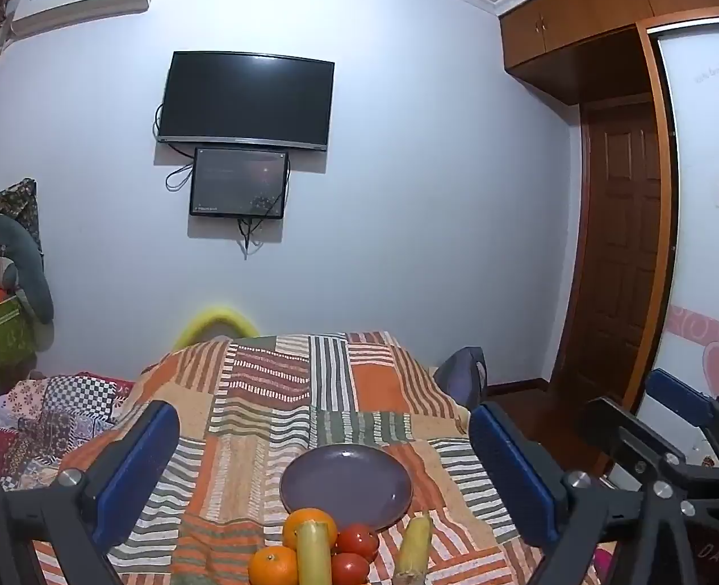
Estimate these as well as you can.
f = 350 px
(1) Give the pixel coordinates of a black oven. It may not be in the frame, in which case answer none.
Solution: none
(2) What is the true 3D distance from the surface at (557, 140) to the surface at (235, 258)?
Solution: Approx. 2.16 meters.
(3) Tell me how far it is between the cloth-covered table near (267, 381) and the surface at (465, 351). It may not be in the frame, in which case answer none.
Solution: Approx. 1.28 meters.
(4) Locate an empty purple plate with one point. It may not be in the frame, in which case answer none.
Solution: (347, 486)
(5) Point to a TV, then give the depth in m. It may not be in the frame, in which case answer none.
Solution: (245, 102), 1.26 meters
